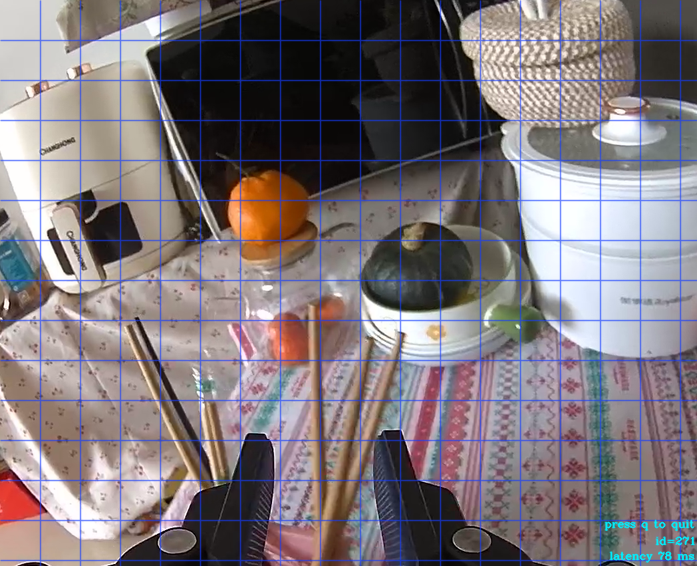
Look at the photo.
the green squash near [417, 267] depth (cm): 43.6
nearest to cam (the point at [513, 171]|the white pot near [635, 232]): white pot near [635, 232]
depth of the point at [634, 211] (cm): 30.5
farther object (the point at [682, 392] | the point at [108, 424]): point at [108, 424]
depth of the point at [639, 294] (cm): 33.8
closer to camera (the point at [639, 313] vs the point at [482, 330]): point at [639, 313]
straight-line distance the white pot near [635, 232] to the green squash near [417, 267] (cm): 19.5
